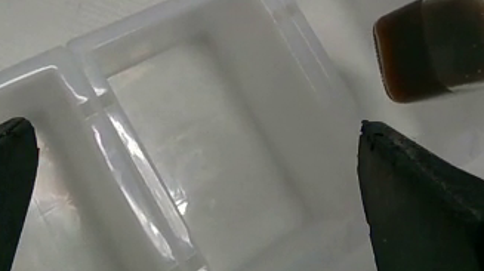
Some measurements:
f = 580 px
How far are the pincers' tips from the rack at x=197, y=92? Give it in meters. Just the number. 0.234
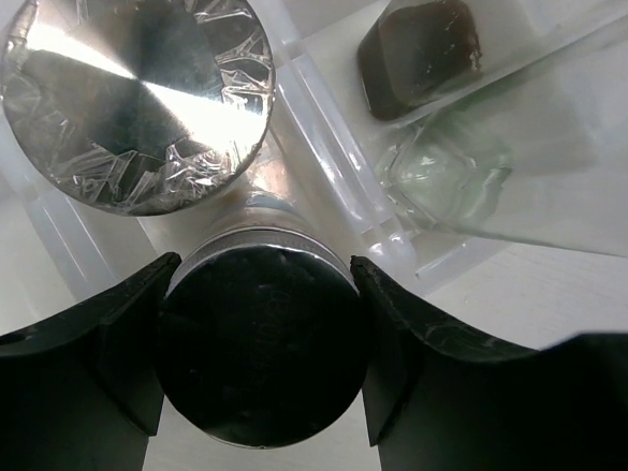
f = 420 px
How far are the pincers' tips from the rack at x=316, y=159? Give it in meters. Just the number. 0.059
